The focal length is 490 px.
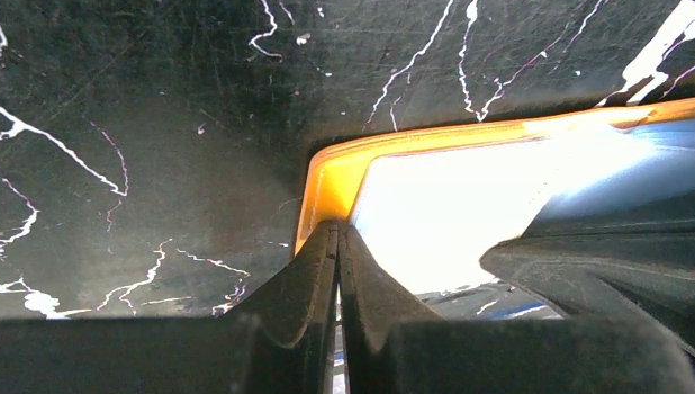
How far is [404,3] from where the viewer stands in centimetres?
8.4

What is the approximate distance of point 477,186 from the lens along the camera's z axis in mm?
143

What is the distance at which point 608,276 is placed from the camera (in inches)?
6.45

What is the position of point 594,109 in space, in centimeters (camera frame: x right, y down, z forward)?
(6.9, -2.4, 13.4)

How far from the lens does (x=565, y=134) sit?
0.444 feet

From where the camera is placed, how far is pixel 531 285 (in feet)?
0.59

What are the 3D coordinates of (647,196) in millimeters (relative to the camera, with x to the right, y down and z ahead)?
(102, 0, 164)

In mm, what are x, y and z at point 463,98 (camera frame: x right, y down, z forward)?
(28, -23, 115)

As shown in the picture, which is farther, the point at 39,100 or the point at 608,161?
the point at 608,161

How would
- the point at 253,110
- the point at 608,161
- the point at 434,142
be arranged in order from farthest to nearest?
the point at 608,161 > the point at 434,142 > the point at 253,110

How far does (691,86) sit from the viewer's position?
14.3 centimetres

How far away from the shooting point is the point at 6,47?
70 millimetres

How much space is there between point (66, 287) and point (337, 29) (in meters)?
0.11

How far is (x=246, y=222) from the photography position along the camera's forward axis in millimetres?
136

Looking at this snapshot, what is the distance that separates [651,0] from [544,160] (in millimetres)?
51

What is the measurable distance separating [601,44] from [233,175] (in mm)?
91

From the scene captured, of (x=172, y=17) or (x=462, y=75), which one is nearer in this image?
(x=172, y=17)

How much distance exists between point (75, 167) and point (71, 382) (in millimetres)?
77

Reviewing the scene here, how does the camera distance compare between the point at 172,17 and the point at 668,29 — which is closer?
the point at 172,17

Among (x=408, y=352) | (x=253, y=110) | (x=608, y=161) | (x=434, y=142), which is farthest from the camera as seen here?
(x=608, y=161)

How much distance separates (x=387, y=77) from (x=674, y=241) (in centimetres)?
11.2

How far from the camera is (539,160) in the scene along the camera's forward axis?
141 millimetres

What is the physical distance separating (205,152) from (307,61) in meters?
0.03
